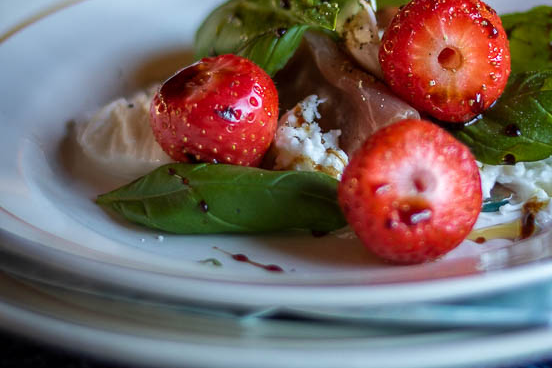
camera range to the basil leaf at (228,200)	34.3 centimeters.
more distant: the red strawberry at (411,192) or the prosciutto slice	The prosciutto slice.
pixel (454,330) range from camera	29.5 centimeters.
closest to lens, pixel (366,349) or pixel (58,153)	Pixel (366,349).
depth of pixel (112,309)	30.3 centimeters.
